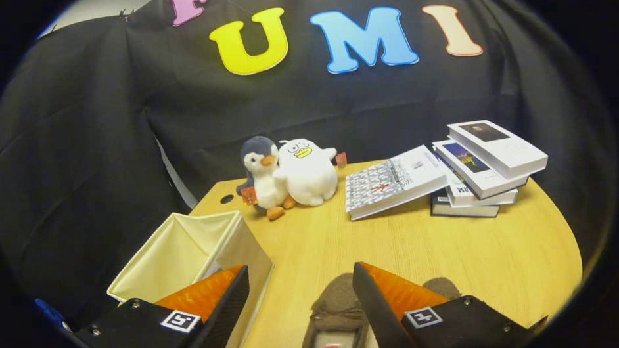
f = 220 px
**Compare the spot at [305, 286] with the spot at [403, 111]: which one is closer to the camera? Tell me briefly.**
the spot at [305, 286]

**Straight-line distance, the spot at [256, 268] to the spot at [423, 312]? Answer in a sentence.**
They're about 347 mm apart.

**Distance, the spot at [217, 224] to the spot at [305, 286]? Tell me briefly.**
About 207 mm apart.

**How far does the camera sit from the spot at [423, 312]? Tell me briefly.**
64 mm, roughly.

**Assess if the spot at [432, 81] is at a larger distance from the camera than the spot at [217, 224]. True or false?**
true

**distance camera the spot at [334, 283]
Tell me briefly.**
269 mm, roughly.

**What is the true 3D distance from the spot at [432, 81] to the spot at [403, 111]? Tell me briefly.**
Roughly 188 mm in a straight line.

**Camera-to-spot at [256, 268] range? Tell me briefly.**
Maybe 350 mm.

